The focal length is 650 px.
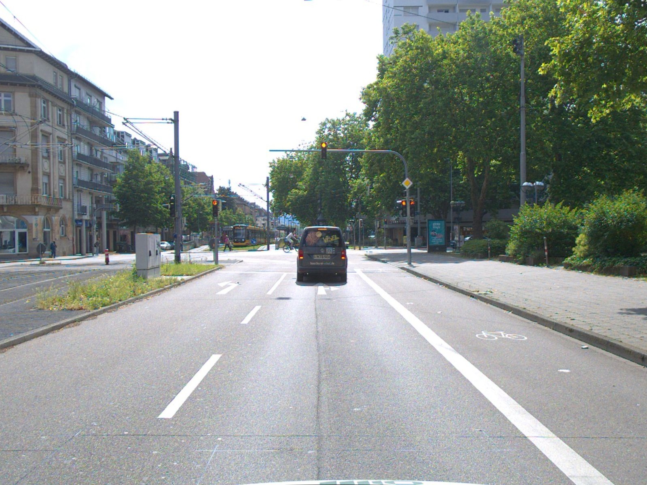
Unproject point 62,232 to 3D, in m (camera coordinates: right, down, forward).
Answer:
(-26.77, -1.00, 67.53)

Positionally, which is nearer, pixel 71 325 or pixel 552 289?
pixel 71 325

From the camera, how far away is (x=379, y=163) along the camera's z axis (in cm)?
5338

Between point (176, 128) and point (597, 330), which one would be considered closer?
point (597, 330)

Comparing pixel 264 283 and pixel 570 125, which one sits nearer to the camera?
pixel 264 283

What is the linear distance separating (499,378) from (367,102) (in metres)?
48.1

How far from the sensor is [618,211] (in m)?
20.3

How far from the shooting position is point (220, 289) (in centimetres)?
1898

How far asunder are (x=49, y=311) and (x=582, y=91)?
43.1ft

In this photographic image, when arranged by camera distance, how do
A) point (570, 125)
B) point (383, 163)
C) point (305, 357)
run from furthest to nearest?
point (383, 163)
point (570, 125)
point (305, 357)

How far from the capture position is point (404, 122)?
47.8 metres

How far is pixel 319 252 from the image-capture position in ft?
72.0

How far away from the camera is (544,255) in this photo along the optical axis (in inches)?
1053

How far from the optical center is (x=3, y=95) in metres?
60.6

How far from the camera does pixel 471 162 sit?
54.3 metres

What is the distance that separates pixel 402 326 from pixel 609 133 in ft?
167

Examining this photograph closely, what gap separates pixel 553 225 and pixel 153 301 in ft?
58.9

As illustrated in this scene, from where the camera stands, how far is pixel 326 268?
21.9m

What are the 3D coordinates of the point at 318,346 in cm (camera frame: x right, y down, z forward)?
(-7, 141, 933)

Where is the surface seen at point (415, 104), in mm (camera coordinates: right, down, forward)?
(6411, -9240, 45597)

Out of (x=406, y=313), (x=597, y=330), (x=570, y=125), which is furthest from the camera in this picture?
(x=570, y=125)

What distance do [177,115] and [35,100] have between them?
114 feet

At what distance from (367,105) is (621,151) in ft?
65.0
